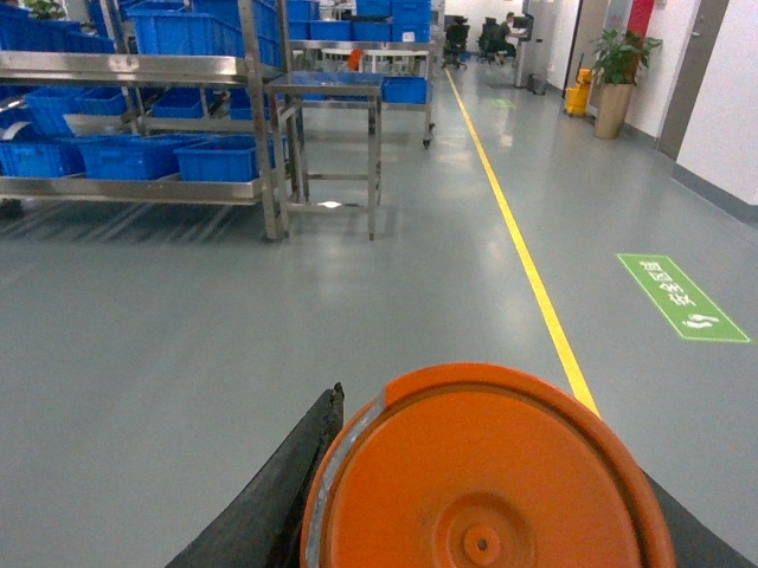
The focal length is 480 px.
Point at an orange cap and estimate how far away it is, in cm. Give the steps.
Position in the image: (486, 475)
Opposite edges: (320, 465), (636, 465)
Span in pixels = 636 − 320 = 316 px
Physical span ≈ 4.4 cm
Depth = focal length × physical span / span in pixels = 480 × 4.4 / 316 = 6.7 cm
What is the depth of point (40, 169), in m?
2.321
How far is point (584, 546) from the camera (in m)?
0.066
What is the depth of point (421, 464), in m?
0.066
